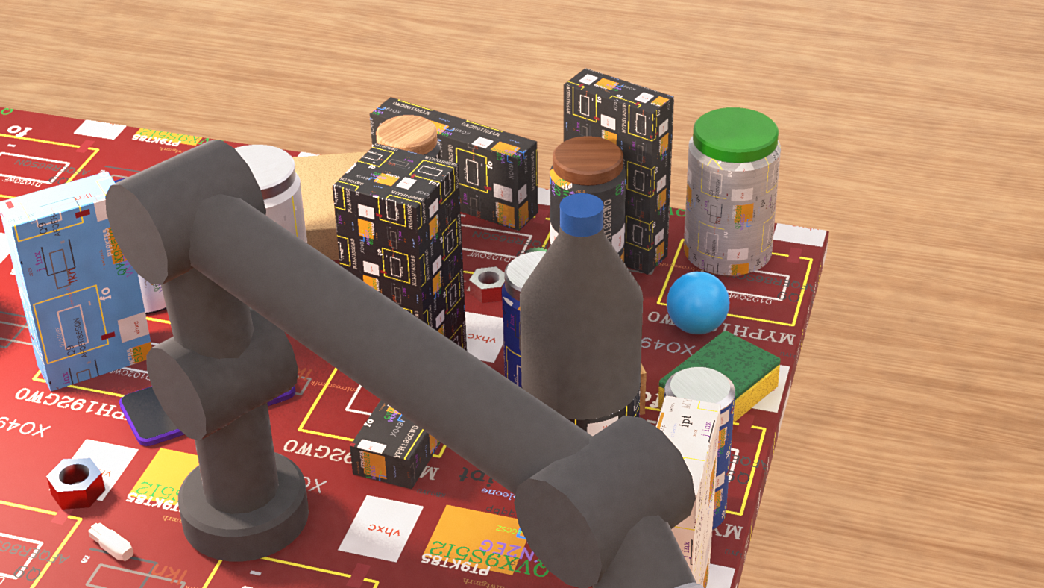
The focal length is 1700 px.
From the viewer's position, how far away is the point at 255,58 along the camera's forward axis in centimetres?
380.3

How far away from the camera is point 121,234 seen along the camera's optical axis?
3.929ft

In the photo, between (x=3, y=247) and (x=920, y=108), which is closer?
(x=3, y=247)

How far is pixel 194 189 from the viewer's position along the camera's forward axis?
3.830 ft

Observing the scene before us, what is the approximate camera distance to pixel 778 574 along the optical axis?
8.261ft

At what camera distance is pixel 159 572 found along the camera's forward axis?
1.322 meters

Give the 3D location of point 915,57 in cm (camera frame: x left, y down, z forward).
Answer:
(-86.9, -52.2, 375.4)

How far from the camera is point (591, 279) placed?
117.1 centimetres

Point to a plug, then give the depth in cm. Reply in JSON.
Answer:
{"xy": [111, 542], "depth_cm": 133.1}

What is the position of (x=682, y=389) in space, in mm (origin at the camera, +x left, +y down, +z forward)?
(-121, 72, 1280)

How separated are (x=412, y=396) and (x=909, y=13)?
10.088 feet

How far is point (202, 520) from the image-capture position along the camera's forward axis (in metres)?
1.318

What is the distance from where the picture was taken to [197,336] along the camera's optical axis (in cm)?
122.3

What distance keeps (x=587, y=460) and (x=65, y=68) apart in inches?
118.34

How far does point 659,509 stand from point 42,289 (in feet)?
2.127

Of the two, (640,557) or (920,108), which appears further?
(920,108)

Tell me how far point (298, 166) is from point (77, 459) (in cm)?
43.8

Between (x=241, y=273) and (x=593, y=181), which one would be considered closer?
(x=241, y=273)
